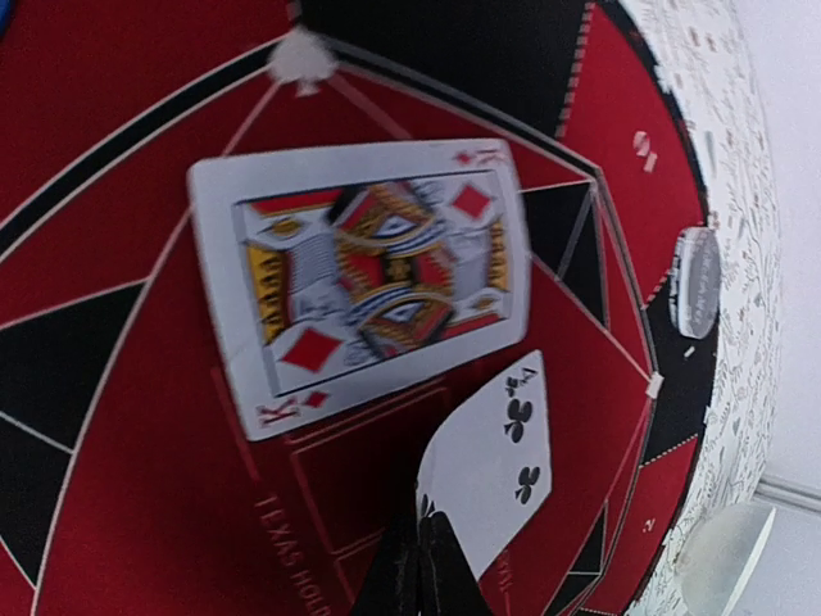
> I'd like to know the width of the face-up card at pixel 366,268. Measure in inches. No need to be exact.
Approx. 2 inches.
